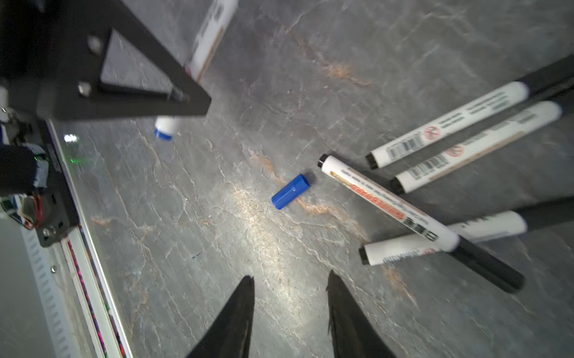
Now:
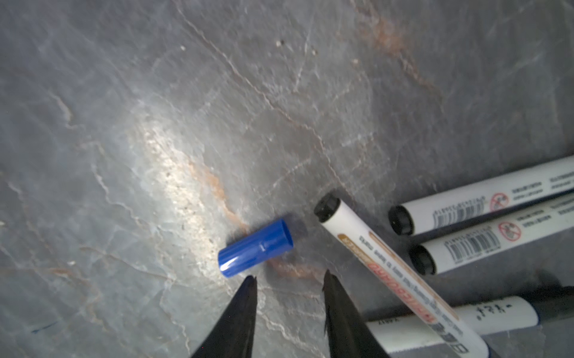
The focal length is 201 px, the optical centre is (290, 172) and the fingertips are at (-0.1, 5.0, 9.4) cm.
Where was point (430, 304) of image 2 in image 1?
[397, 204]
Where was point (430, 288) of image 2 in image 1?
[395, 195]
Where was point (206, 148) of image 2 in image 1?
[263, 146]
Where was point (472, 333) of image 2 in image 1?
[439, 224]
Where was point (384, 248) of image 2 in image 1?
[359, 175]
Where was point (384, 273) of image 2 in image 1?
[361, 189]
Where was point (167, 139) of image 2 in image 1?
[247, 146]
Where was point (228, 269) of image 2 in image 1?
[277, 205]
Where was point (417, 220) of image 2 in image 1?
[377, 156]
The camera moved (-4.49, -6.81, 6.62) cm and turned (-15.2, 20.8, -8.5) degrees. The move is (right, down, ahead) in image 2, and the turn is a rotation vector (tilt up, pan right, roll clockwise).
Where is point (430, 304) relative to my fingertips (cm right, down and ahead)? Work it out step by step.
Match in image 1: (397, 204)
Lens distortion: small
Corrected for the turn = (397, 204) rotated by (15.2, -20.8, 8.5) degrees = (313, 158)
Disparity in y = 158 - 304 = -146 px
Pixels from centre = 158 - 172 = -14 px
Depth = (focal length · move down - pixels from centre · move ahead) / disparity = (201 · (-6.81) - (-14) · 6.62) / (-146) = (-1368.81 - (-92.68)) / (-146) = -1276.13 / (-146) = 8.7 cm
Right of the camera ≈ 6.1 cm
Down from the camera ≈ 5.4 cm
Offset = (right, down, depth) - fingertips = (6.1, 5.4, 8.7) - (-0.1, 5.0, 9.4) = (6.2, 0.4, -0.7) cm
Between the fingers? no
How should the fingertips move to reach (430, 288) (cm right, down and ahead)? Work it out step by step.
Match in image 1: (395, 195)
Lens distortion: small
Corrected for the turn = (395, 195) rotated by (15.2, -20.8, 8.5) degrees = (313, 150)
Disparity in y = 150 - 288 = -138 px
Pixels from centre = 150 - 172 = -22 px
Depth = (focal length · move down - pixels from centre · move ahead) / disparity = (201 · (-6.81) - (-22) · 6.62) / (-138) = (-1368.81 - (-145.64)) / (-138) = -1223.17 / (-138) = 8.9 cm
Right of the camera ≈ 6.1 cm
Down from the camera ≈ 4.8 cm
Offset = (right, down, depth) - fingertips = (6.1, 4.8, 8.9) - (-0.1, 5.0, 9.4) = (6.2, -0.2, -0.5) cm
Between the fingers? no
